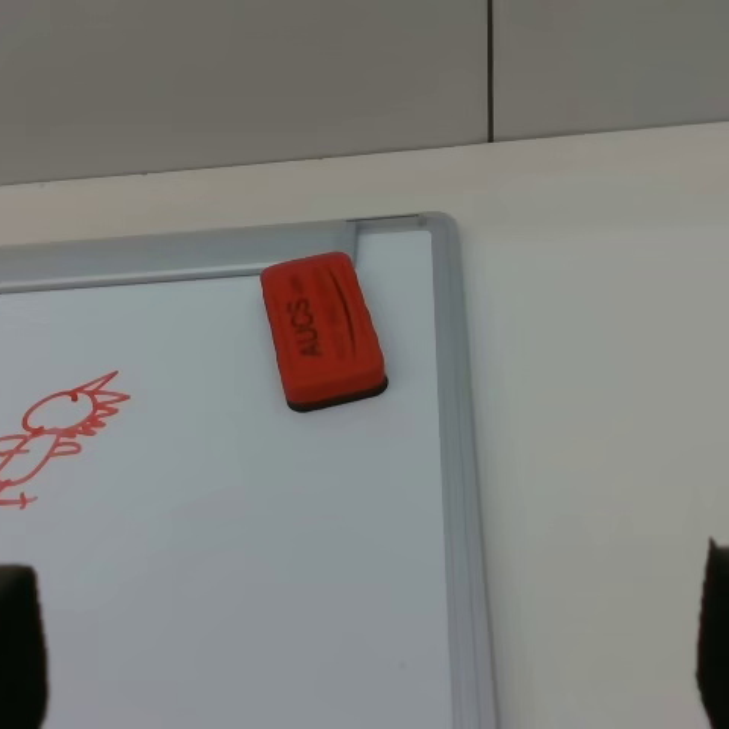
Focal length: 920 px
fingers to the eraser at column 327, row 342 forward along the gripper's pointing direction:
14.9 inches
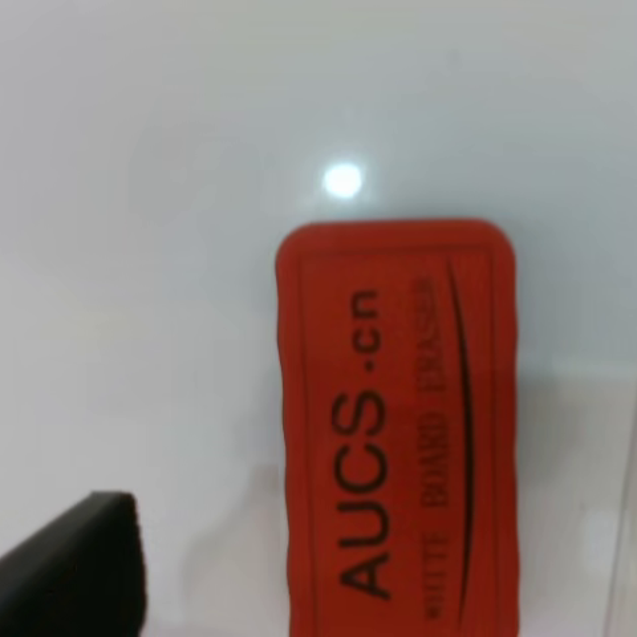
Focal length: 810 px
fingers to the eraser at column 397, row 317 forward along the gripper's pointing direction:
3.5 inches
